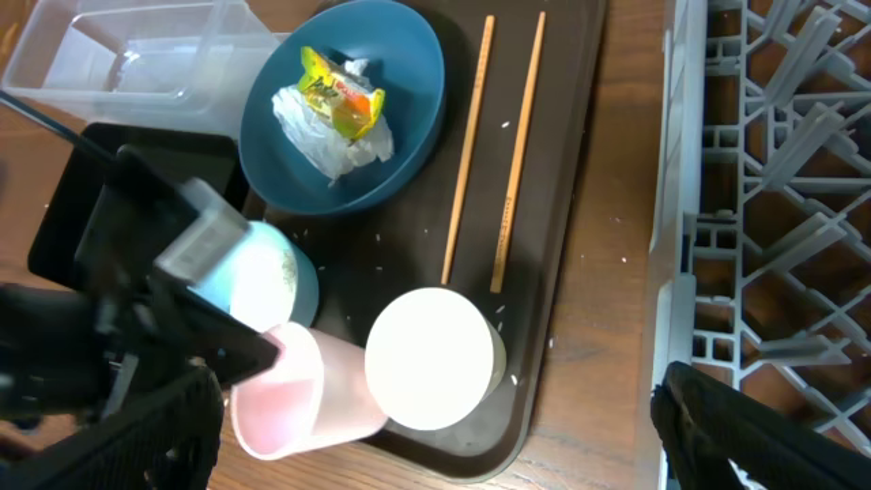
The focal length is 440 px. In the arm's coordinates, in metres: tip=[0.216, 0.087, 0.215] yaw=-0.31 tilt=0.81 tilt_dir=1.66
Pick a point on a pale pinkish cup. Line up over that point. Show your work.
Pale pinkish cup: pixel (279, 407)
Spot straight below the gripper: (559, 388)
Error right in the image ≈ -0.157 m
Error up in the image ≈ -0.014 m
Image right, in the arm's axes = (cos(yaw), sin(yaw)) = (cos(-0.31), sin(-0.31)) = (0.952, -0.305)
Image up, in the arm's axes = (-sin(yaw), cos(yaw)) = (0.305, 0.952)
Move = error right * image right + error up * image up = -0.157 * (0.952, -0.305) + (-0.014) * (0.305, 0.952) = (-0.154, 0.035) m
Target = tip + move = (0.216, 0.087) + (-0.154, 0.035) = (0.062, 0.122) m
Distance to move = sqrt((-0.154)^2 + 0.035^2) = 0.158 m
Already lined up (within 0.02 m)? 0.158 >= 0.02, so no
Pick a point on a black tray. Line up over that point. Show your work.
Black tray: pixel (376, 270)
Spot straight below the gripper: (559, 388)
Error right in the image ≈ -0.139 m
Error up in the image ≈ 0.091 m
Image right, in the arm's axes = (cos(yaw), sin(yaw)) = (cos(-0.31), sin(-0.31)) = (0.952, -0.305)
Image up, in the arm's axes = (-sin(yaw), cos(yaw)) = (0.305, 0.952)
Move = error right * image right + error up * image up = -0.139 * (0.952, -0.305) + 0.091 * (0.305, 0.952) = (-0.105, 0.129) m
Target = tip + move = (0.216, 0.087) + (-0.105, 0.129) = (0.111, 0.216) m
Distance to move = sqrt((-0.105)^2 + 0.129^2) = 0.166 m
Already lined up (within 0.02 m)? 0.166 >= 0.02, so no
